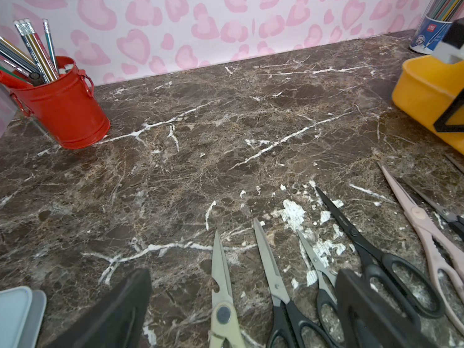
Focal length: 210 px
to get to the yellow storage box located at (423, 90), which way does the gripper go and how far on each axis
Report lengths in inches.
right by 12.3 inches, up by 1.1 inches and forward by 12.1 inches
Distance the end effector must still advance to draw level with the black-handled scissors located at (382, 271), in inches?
3.7 inches
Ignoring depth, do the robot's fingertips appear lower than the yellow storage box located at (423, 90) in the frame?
yes
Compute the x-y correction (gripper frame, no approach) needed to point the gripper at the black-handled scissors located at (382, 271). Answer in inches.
right by 6.2 inches and down by 4.8 inches
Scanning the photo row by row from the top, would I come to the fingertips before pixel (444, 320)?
yes
